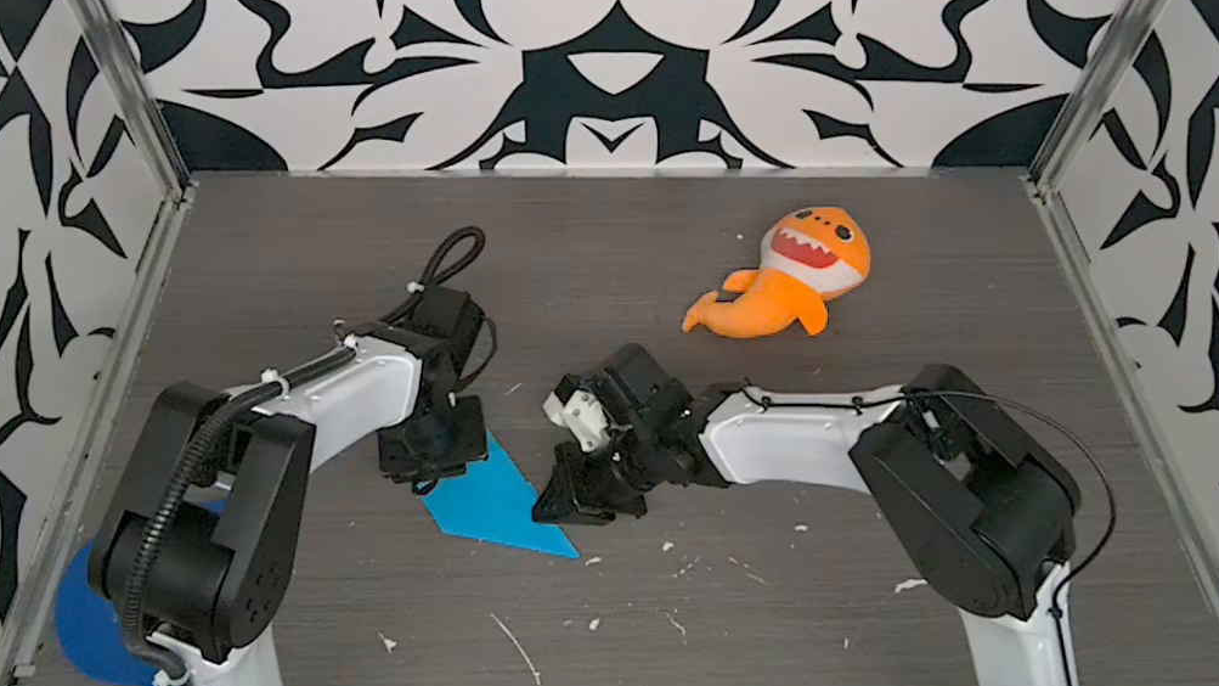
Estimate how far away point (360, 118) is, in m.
1.221
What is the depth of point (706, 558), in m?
0.905
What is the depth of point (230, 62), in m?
1.152
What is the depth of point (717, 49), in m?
1.152
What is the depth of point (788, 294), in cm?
104.7
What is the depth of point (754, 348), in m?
1.070
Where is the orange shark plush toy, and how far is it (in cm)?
(808, 256), 104.8 cm
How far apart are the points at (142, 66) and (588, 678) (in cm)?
89.5
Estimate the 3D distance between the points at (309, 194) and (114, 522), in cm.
82.0
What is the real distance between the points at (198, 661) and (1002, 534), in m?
0.468
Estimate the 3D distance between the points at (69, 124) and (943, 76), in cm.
105.6
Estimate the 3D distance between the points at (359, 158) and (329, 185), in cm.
5.4
